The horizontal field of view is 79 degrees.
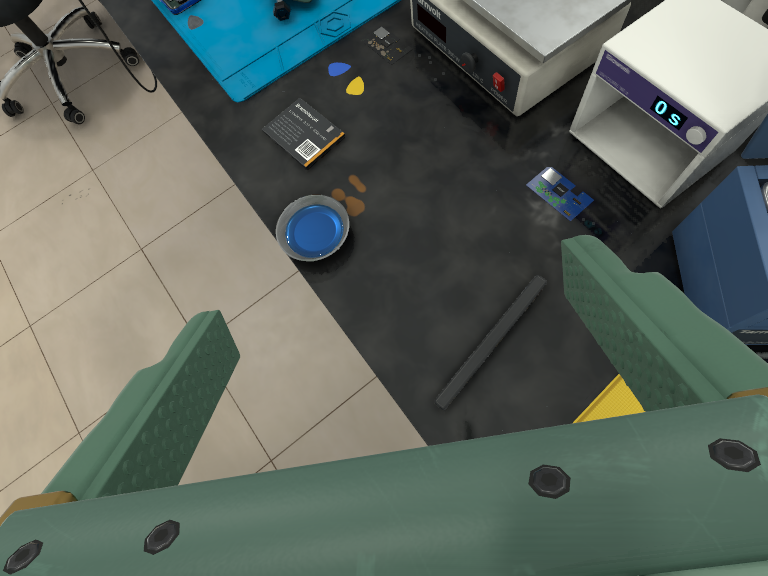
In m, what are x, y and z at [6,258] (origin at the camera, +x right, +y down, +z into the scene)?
(-1.242, -0.097, 1.528)

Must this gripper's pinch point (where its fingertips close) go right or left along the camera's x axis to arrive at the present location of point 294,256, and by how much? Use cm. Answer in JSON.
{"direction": "left", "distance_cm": 9.5}

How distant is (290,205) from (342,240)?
0.075 metres

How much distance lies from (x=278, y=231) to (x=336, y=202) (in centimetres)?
7.0

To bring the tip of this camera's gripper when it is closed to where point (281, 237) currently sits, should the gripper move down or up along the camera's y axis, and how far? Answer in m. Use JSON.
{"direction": "up", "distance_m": 0.059}

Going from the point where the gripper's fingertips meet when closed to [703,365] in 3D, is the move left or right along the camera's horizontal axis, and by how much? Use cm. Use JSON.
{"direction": "right", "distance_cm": 5.5}

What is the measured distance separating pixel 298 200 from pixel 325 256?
0.077m

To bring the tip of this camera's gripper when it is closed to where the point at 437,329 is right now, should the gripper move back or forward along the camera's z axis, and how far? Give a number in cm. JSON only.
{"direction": "forward", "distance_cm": 30.8}

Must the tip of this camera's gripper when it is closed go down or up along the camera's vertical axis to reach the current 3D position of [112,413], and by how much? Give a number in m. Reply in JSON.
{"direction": "down", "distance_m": 0.026}

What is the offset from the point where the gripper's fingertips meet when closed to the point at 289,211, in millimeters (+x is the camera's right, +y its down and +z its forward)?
(-105, -88, 356)

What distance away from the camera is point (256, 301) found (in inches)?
54.06

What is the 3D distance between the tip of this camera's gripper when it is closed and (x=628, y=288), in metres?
0.071

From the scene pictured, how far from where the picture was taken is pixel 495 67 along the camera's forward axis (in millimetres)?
508

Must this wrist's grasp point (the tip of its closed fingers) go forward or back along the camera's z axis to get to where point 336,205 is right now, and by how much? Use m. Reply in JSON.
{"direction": "forward", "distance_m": 0.351}

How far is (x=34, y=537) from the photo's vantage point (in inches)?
2.62

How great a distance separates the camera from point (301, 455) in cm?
120.3

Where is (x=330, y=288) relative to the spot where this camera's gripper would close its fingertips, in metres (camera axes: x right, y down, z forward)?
(-0.058, -0.004, 0.336)

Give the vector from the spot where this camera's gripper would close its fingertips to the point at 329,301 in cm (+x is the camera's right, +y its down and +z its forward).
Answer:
(-5.9, 1.0, 33.1)

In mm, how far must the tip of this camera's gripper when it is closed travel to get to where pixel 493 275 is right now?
340

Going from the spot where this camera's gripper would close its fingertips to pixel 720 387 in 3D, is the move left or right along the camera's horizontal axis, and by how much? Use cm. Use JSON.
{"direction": "right", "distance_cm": 5.4}
